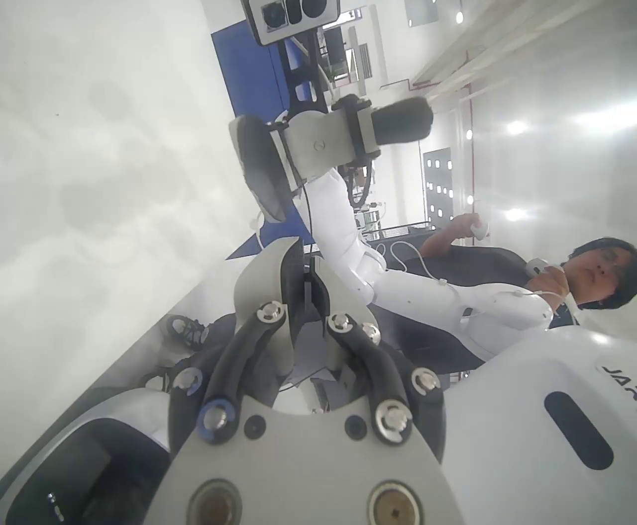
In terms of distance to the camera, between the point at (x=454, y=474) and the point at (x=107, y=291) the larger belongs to the point at (x=107, y=291).
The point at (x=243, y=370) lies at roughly 74 mm from the camera.
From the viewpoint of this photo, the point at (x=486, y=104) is 5003 mm away.
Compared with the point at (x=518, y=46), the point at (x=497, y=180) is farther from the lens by 1379 mm.
